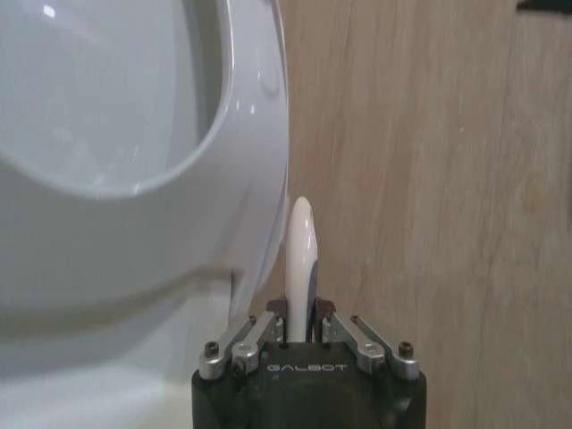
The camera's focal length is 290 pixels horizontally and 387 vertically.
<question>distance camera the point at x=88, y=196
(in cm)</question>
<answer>roughly 18.7 cm</answer>
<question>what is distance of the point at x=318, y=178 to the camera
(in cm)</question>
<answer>roughly 68.6 cm</answer>
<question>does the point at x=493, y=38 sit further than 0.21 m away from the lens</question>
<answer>yes</answer>
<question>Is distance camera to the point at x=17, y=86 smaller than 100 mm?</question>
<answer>no</answer>
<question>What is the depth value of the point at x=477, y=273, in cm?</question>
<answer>roughly 47.3 cm</answer>
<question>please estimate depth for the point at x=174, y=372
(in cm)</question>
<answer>roughly 26.1 cm</answer>
